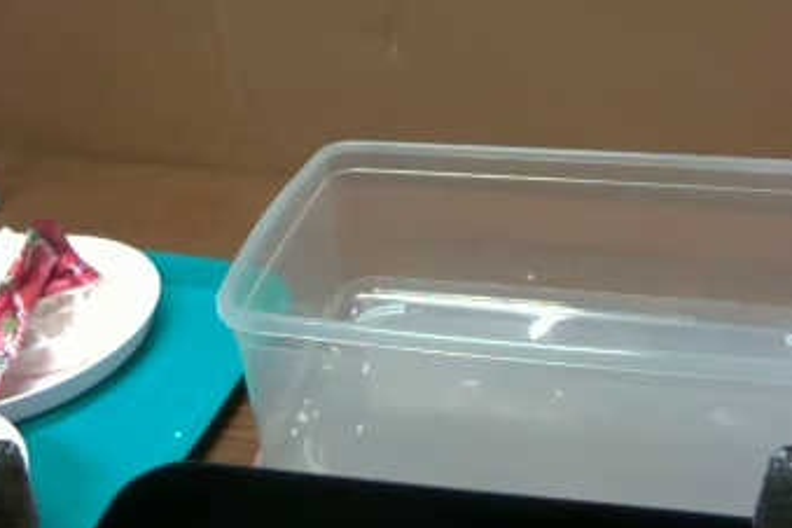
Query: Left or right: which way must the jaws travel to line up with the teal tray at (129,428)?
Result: left
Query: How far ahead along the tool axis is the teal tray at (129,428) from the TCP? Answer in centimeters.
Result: 22.5
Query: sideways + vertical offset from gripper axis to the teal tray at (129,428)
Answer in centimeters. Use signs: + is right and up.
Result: -13.2, -18.6
